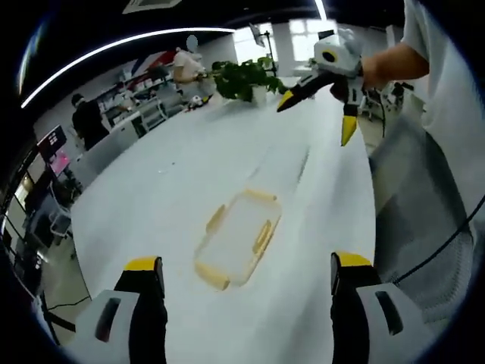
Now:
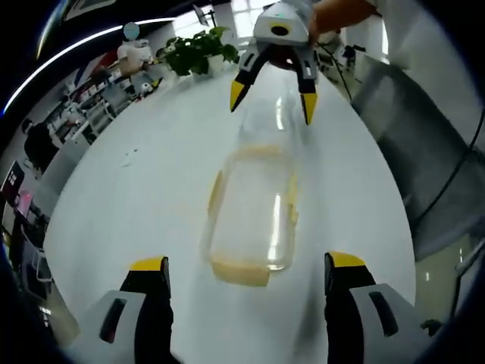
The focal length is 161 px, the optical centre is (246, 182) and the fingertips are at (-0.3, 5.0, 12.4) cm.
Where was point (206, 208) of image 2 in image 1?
[205, 227]
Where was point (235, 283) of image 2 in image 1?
[210, 285]
